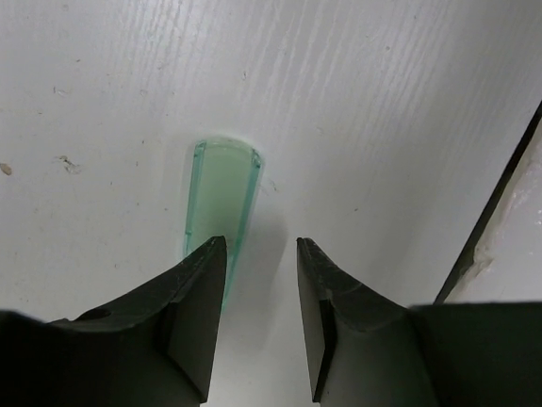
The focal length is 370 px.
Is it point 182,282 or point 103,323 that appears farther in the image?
point 182,282

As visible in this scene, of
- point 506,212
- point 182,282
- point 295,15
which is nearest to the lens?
point 182,282

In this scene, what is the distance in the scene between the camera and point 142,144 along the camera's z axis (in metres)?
0.156

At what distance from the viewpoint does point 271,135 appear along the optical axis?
15.5cm

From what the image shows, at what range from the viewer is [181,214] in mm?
165

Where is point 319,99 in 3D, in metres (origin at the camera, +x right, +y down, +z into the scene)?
(0.020, -0.043, 0.151)

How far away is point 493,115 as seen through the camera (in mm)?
155

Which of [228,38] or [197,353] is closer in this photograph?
[197,353]

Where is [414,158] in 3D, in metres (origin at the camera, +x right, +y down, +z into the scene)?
(0.062, -0.019, 0.160)

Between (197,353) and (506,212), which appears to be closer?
(197,353)

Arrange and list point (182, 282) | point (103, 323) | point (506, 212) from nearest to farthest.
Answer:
point (103, 323) < point (182, 282) < point (506, 212)

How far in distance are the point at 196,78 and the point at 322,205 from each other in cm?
7.6

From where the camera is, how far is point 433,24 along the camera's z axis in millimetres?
143

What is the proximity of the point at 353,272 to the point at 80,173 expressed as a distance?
0.131 metres

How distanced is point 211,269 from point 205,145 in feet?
0.194

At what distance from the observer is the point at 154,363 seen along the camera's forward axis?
6.5 cm

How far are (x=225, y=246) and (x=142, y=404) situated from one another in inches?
3.67

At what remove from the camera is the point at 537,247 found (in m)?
0.172

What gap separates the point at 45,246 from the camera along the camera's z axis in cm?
16.9

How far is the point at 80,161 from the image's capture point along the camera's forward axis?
0.516ft

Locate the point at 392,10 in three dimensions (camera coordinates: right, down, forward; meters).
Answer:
(0.047, -0.075, 0.141)

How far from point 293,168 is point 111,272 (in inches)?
3.89

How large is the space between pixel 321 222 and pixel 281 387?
0.096 metres
